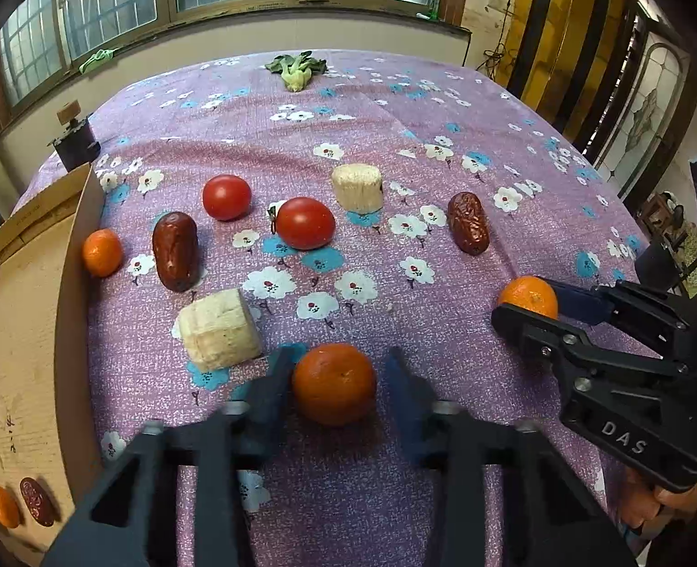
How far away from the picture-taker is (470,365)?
132mm

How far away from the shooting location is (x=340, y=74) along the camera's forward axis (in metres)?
0.36

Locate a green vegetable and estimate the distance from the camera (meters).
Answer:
(296,71), 0.300 meters

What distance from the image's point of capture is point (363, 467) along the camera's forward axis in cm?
10.3

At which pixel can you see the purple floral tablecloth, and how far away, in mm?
(398,132), 236 mm

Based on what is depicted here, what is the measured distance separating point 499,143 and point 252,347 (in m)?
0.34

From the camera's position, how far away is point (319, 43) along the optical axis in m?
0.88

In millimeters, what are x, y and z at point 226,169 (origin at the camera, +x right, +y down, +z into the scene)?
(-98, -92, 199)

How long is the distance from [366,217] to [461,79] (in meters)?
0.51

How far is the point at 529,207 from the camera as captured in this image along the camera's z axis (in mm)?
199

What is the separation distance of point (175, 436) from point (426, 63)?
2.415ft

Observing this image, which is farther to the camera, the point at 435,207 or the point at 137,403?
the point at 435,207

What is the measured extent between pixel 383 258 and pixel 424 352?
6.0 cm

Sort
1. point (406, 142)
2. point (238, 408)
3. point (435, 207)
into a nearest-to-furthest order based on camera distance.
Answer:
point (238, 408) < point (435, 207) < point (406, 142)

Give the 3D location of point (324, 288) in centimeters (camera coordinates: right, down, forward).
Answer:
(-1.3, 0.3, 15.0)

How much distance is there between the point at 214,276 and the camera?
147 mm

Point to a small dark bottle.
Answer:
[74,140]

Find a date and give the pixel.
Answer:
(37, 508)

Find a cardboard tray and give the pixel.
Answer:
(29, 328)

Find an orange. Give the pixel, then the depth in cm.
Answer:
[333,384], 9.9 cm

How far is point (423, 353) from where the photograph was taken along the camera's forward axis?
5.30 inches

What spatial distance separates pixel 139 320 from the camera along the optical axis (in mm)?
127

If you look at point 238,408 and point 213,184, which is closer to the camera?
point 238,408
